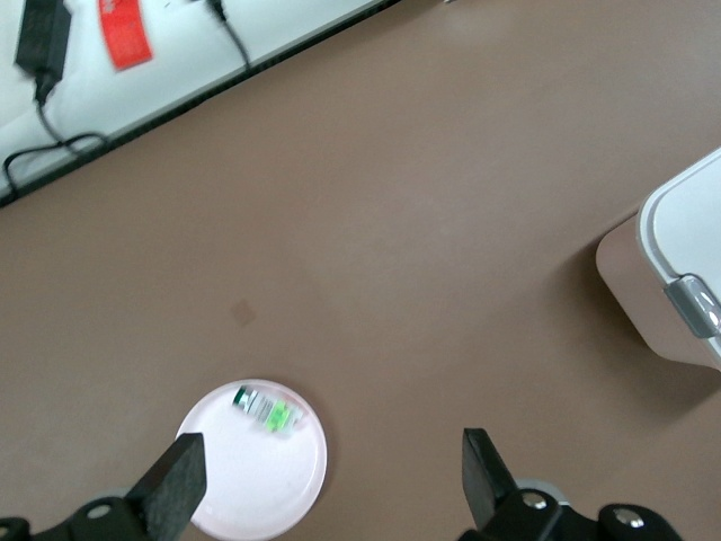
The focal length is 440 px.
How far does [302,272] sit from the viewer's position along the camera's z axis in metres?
0.58

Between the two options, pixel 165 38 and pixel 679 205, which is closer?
pixel 679 205

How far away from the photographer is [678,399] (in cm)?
58.6

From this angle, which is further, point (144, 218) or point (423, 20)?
point (423, 20)

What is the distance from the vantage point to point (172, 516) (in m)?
0.12

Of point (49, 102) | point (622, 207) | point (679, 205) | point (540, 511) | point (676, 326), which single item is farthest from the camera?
point (622, 207)

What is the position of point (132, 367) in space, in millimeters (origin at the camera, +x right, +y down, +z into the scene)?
(-292, 117, 546)

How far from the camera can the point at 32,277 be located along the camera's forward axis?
555mm

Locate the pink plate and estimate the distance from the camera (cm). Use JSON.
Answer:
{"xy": [242, 490], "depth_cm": 53.1}

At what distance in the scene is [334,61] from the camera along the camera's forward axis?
2.062 ft

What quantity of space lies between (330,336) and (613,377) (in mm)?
385

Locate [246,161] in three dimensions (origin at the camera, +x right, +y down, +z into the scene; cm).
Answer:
(-16.1, -15.6, 59.7)

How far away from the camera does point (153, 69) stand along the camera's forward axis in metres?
0.57

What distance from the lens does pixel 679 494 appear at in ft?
1.86

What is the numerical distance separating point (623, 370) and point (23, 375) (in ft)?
2.54

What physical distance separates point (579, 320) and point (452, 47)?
43.5 centimetres

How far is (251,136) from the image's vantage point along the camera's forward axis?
0.60m

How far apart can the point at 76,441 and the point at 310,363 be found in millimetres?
299
